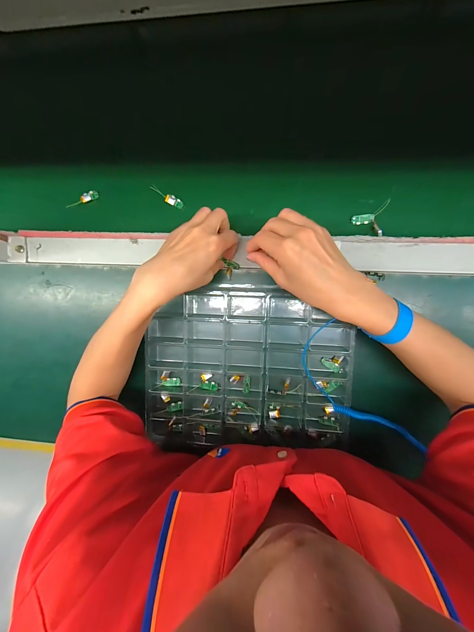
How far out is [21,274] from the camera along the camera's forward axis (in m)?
0.392

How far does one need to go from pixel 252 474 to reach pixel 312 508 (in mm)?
57

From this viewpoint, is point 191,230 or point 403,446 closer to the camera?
point 191,230

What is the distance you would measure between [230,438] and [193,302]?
21.9 cm

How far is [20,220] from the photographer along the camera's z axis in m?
0.410

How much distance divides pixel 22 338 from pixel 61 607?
37.7 cm

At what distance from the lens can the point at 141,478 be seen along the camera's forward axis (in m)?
0.258

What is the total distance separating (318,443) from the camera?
361mm

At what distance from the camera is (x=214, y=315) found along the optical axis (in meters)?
0.367

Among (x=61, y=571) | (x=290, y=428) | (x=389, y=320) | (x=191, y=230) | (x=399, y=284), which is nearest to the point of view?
(x=61, y=571)

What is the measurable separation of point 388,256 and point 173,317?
0.317 meters

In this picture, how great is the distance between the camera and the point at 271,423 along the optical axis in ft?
1.210

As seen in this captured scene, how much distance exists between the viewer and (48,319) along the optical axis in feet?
1.307

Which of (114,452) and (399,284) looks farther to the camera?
(399,284)

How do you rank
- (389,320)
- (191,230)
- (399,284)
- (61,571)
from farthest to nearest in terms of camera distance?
(399,284), (191,230), (389,320), (61,571)

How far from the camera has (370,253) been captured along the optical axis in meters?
0.338

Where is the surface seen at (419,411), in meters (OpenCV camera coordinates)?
(0.242, 0.127, 0.331)

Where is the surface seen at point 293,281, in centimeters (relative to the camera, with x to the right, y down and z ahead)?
(5.8, -3.5, 25.4)

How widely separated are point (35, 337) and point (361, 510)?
491 millimetres

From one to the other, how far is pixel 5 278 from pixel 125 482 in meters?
0.376

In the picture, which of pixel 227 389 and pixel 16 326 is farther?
pixel 16 326

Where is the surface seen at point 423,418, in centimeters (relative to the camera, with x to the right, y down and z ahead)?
(24.5, 13.5, 32.7)

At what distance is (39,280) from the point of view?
0.391 meters
